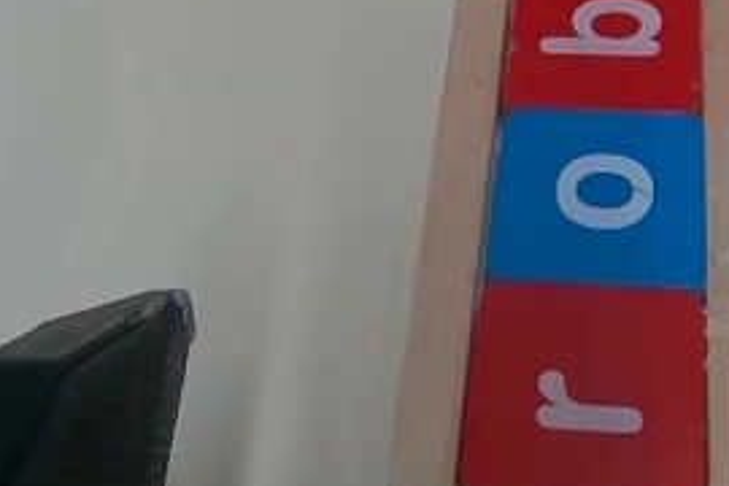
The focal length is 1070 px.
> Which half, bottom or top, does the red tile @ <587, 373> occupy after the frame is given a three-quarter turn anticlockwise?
Bottom
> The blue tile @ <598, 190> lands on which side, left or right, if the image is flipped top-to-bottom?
Right
